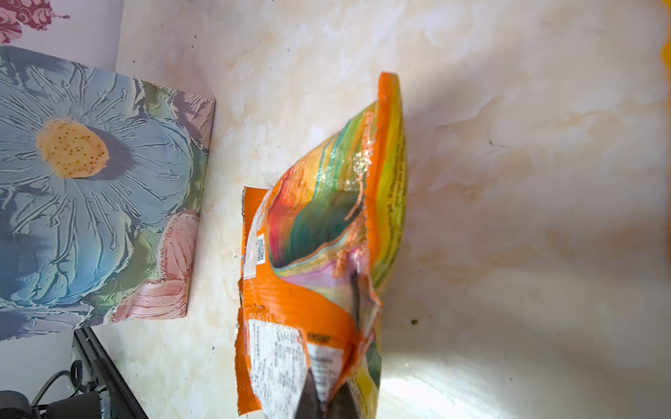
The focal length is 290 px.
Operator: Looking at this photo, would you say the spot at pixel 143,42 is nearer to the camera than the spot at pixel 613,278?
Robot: No.
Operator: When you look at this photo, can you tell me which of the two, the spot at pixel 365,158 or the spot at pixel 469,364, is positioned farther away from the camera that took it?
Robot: spot at pixel 469,364
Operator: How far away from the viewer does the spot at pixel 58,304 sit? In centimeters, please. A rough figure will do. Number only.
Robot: 20
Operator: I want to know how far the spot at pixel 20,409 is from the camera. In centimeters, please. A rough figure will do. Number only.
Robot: 31
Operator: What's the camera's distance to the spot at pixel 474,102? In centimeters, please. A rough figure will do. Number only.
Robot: 13
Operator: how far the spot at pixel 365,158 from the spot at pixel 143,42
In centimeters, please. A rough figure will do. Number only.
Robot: 55
